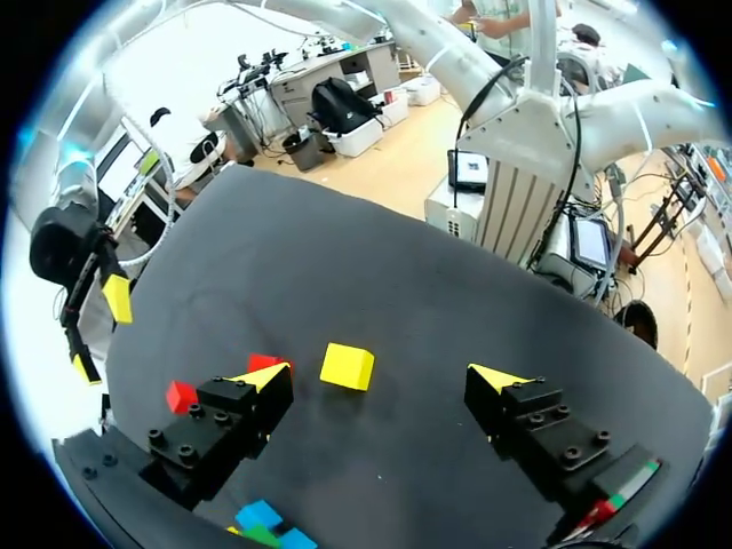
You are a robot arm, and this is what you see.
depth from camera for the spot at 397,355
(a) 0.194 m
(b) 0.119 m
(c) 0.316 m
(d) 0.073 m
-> (a) 0.194 m
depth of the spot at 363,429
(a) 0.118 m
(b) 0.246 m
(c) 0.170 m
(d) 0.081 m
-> (c) 0.170 m
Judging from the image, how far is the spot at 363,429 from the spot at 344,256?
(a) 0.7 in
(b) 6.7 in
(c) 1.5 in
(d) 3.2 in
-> (b) 6.7 in
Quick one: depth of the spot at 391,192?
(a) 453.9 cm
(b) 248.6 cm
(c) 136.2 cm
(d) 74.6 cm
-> (c) 136.2 cm
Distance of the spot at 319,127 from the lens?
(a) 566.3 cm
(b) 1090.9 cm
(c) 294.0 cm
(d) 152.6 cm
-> (d) 152.6 cm
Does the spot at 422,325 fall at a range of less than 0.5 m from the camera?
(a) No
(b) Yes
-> (b) Yes
